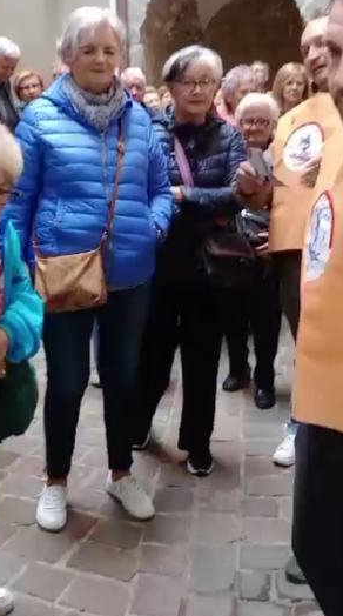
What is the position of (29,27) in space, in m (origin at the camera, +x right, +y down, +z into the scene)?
(-1.35, -2.67, 8.38)

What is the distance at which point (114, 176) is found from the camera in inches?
117

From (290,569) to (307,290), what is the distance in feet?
4.66

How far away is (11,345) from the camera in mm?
2235

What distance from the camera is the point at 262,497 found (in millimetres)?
3502

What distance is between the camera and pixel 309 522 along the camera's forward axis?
6.42ft

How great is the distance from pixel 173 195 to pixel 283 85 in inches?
66.8

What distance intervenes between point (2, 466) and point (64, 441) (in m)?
0.68

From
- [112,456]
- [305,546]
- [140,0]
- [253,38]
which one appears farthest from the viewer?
[253,38]

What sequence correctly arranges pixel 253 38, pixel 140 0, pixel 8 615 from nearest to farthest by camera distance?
pixel 8 615, pixel 140 0, pixel 253 38

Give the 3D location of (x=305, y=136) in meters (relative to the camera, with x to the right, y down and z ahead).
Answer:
(0.44, -0.57, 2.92)

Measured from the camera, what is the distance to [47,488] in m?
3.27

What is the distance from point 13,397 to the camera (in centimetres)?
228

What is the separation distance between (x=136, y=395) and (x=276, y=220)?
2.82ft

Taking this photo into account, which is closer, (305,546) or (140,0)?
(305,546)

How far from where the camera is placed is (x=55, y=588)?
285 cm

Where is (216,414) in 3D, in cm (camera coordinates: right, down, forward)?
(22, 51, 438)

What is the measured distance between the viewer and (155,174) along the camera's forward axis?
3.20 metres

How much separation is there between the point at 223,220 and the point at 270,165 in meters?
0.36

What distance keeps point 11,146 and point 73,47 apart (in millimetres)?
859

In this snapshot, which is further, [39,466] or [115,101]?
[39,466]

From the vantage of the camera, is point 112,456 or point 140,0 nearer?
point 112,456

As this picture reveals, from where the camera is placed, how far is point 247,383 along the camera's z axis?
480 centimetres
